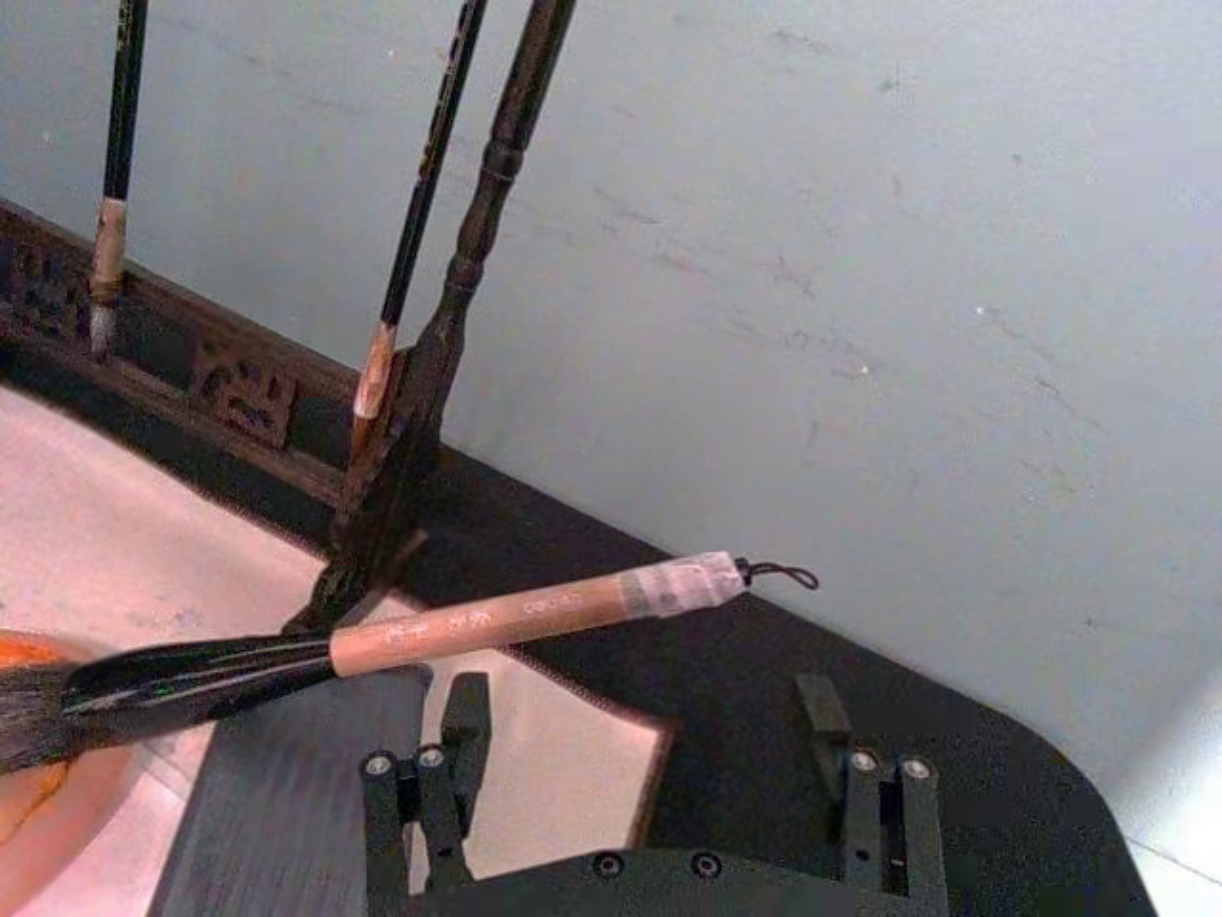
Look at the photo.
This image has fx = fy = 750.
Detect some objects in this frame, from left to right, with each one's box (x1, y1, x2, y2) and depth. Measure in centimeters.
- dark wooden brush stand: [0, 0, 575, 630], 30.4 cm
- large calligraphy brush: [0, 552, 817, 776], 19.4 cm
- orange and white bowl: [0, 630, 136, 917], 20.2 cm
- black hanging calligraphy brush: [88, 0, 147, 359], 29.0 cm
- black hanging calligraphy brush: [351, 0, 487, 460], 27.2 cm

